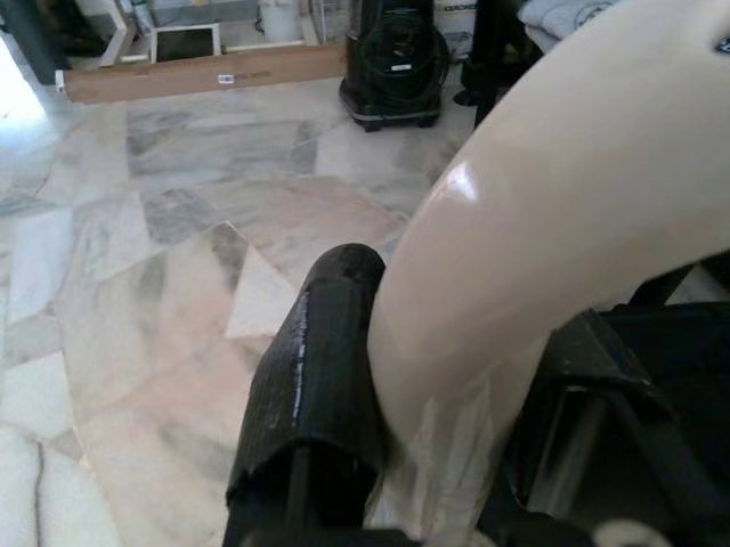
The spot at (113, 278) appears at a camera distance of 40.9 inches.
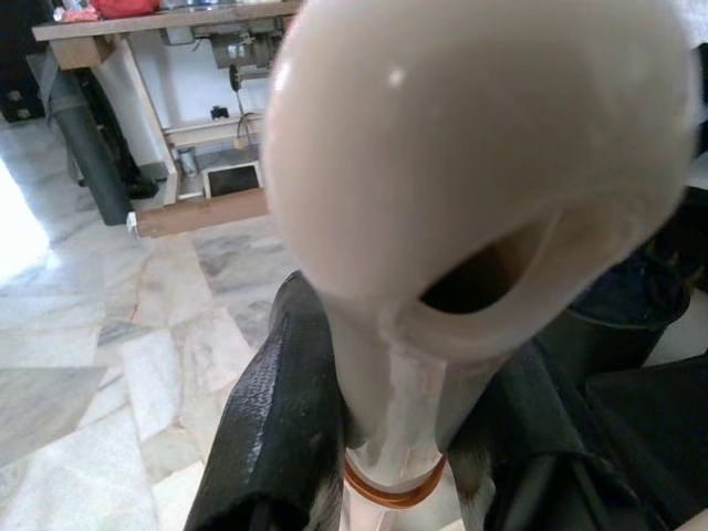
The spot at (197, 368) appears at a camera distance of 45.2 inches.
